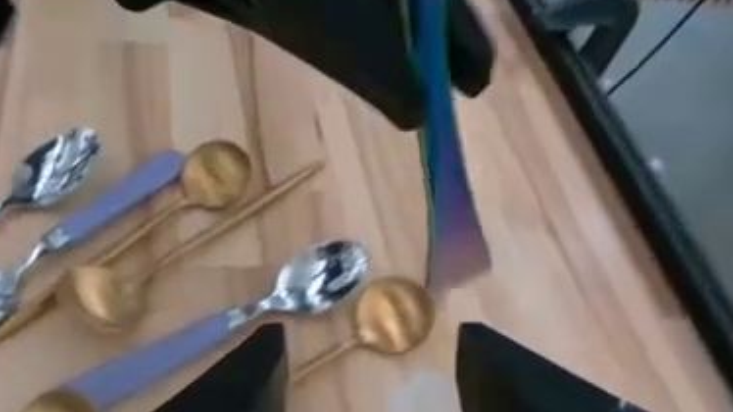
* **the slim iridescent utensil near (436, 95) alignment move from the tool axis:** 0.7 cm right, 4.2 cm up
